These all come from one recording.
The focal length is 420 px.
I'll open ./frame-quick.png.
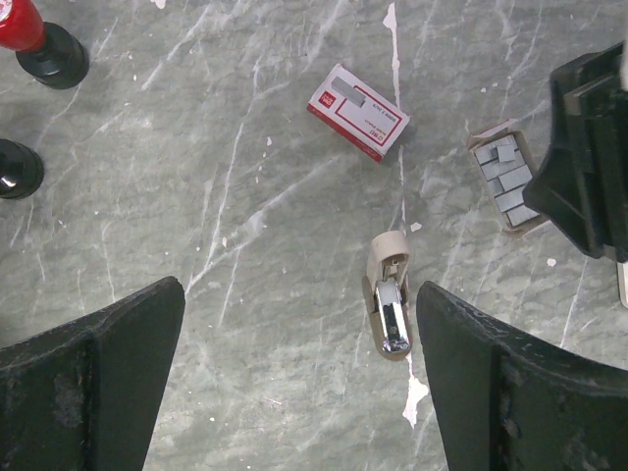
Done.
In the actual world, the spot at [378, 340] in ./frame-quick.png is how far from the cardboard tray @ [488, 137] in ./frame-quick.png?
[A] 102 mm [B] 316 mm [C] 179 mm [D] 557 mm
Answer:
C
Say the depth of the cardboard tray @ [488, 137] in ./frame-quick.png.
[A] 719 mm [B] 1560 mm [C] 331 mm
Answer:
C
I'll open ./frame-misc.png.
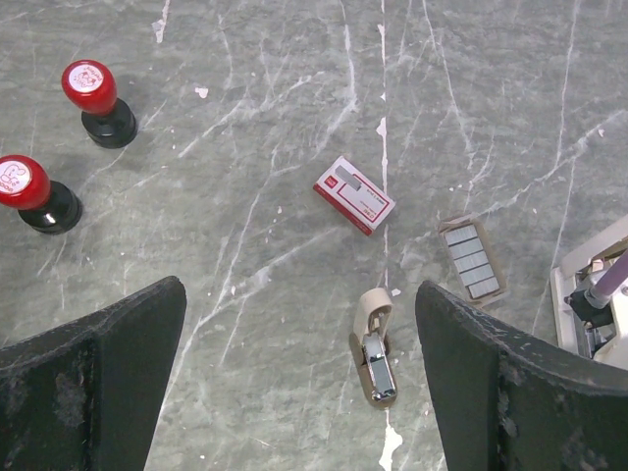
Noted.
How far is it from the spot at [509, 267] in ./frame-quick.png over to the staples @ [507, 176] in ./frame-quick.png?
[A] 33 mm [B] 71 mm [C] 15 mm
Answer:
B
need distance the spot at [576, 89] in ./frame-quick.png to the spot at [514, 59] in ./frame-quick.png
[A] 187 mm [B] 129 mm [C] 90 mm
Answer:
A
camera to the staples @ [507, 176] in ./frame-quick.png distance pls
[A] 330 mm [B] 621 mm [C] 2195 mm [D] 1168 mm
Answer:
A
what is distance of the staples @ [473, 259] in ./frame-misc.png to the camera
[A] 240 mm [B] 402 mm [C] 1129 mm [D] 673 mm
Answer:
B
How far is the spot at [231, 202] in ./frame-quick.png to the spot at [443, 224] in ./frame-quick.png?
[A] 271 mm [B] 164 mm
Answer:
B
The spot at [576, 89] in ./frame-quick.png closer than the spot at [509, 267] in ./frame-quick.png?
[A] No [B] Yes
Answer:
B
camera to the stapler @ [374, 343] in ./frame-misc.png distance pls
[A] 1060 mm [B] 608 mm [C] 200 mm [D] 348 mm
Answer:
D
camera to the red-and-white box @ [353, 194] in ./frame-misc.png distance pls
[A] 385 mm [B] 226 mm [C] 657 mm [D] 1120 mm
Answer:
A
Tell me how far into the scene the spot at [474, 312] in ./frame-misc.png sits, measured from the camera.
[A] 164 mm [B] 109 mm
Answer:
B
